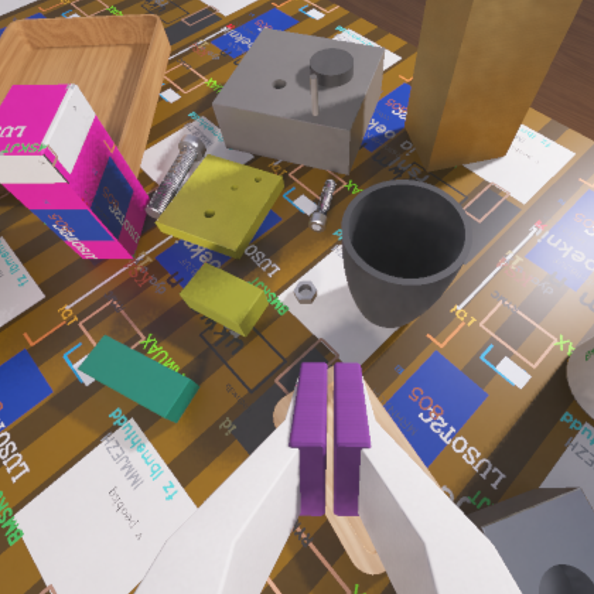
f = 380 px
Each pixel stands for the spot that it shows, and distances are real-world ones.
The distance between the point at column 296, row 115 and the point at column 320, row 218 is 73mm.
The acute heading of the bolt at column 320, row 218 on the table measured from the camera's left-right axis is 74°.
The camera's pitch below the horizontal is 62°.
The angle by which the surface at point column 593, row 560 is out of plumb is 90°.
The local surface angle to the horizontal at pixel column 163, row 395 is 0°.
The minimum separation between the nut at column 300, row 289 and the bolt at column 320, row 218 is 41mm.
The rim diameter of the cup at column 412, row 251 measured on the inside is 53mm.
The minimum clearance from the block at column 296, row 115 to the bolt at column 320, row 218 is 17mm.
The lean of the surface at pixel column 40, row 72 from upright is 90°.
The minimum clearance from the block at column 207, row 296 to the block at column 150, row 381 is 37mm.
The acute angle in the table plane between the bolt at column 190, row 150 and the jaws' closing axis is 76°.
